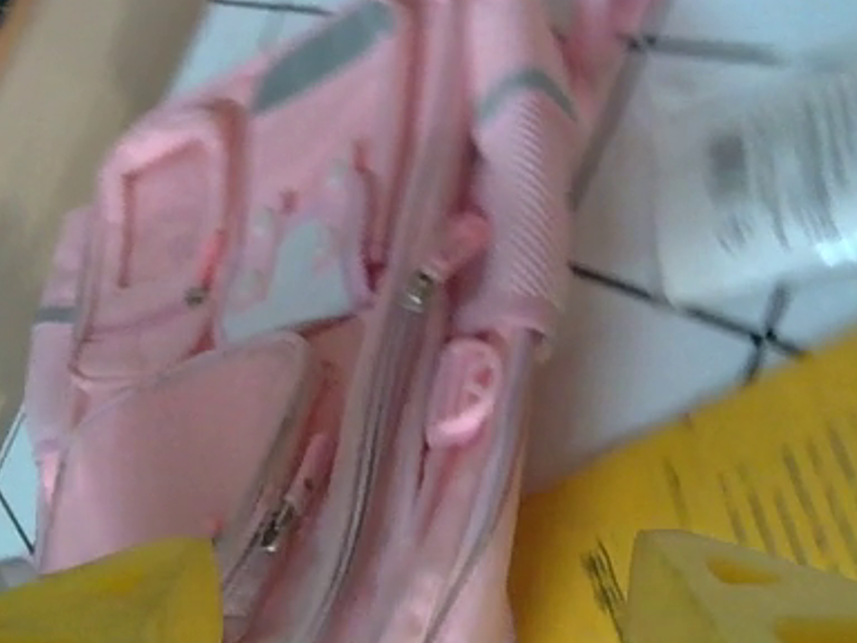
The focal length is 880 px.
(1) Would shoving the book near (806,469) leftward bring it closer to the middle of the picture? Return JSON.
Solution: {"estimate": "yes"}
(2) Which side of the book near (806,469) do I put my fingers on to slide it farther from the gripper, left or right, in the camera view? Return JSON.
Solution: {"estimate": "left"}
